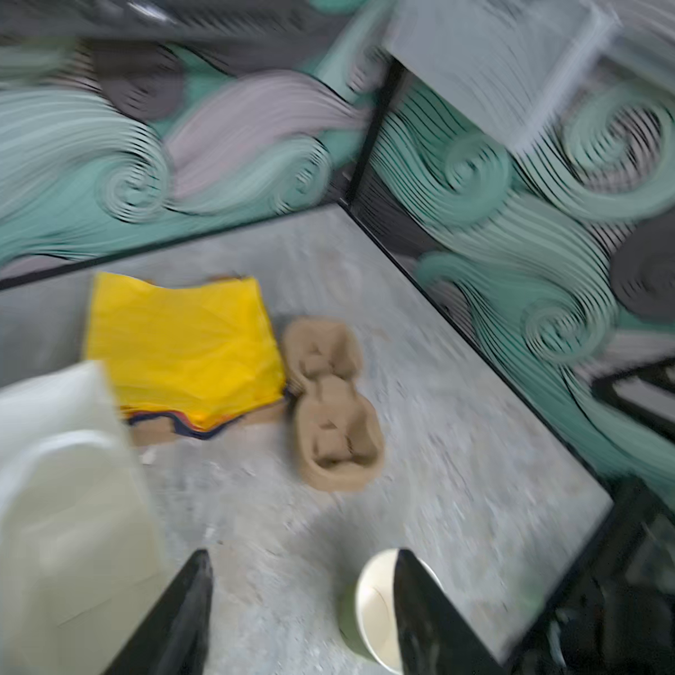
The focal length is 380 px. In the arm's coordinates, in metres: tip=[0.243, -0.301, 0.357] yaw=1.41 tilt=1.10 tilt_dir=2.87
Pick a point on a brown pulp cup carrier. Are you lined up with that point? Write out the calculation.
Brown pulp cup carrier: pixel (337, 427)
Going straight down, the gripper lands at: (226, 615)
Offset right in the image ≈ 0.117 m
Offset up in the image ≈ 0.187 m
Image right, in the arm's axes = (cos(yaw), sin(yaw)) = (cos(1.41), sin(1.41)) = (0.160, 0.987)
Image up, in the arm's axes = (-sin(yaw), cos(yaw)) = (-0.987, 0.160)
Move = offset right × image right + offset up × image up = 0.117 × (0.160, 0.987) + 0.187 × (-0.987, 0.160) = (-0.166, 0.145) m
New position = tip + move = (0.243, -0.301) + (-0.166, 0.145) = (0.077, -0.156) m
Distance to move = √((-0.166)² + 0.145²) = 0.220 m
Lined up (within 0.02 m)? 0.220 ≥ 0.02, so no
